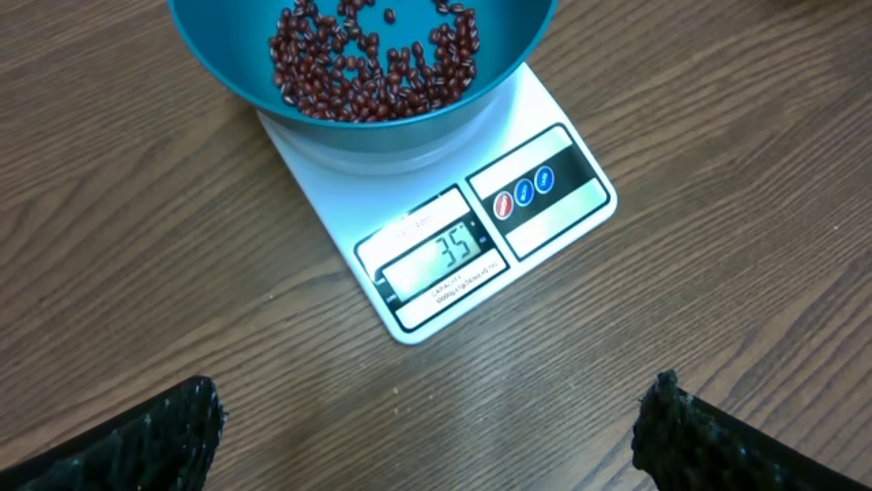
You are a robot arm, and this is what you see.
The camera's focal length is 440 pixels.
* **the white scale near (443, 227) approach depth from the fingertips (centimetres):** 15.2
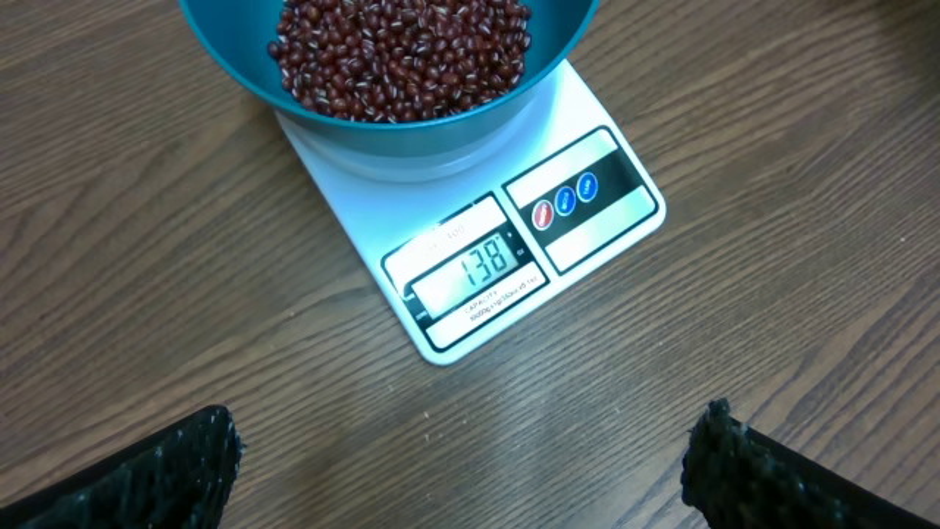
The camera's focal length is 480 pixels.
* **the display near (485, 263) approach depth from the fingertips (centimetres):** 14.5
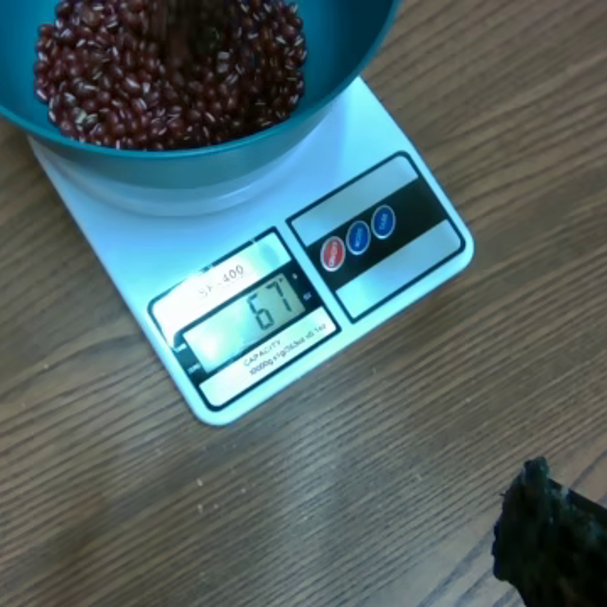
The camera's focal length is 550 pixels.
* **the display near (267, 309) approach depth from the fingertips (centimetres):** 14.5
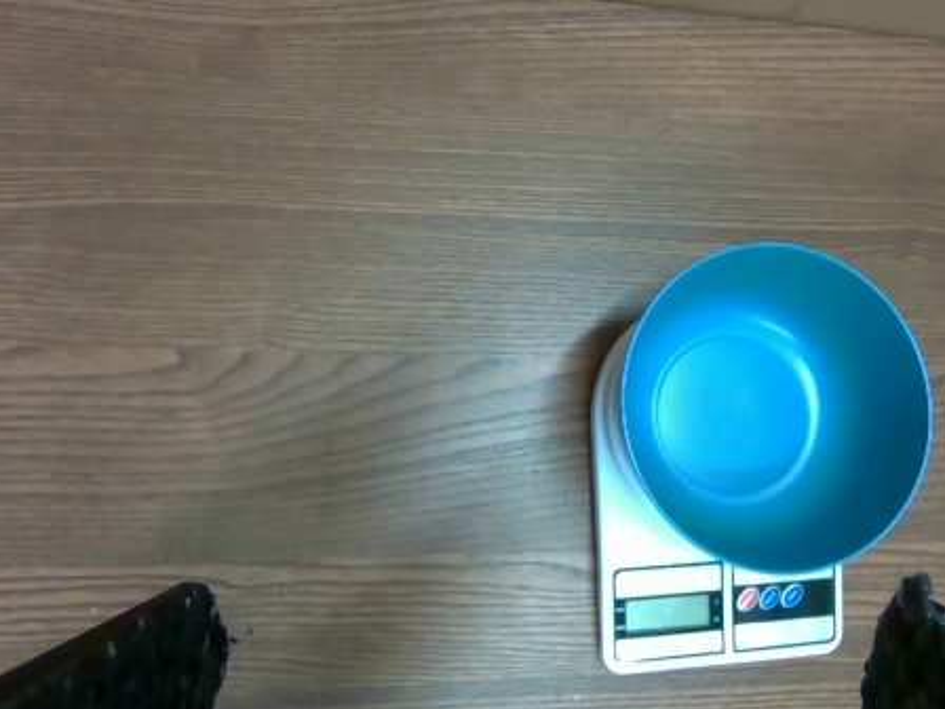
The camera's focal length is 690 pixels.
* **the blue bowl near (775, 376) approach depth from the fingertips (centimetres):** 30.2
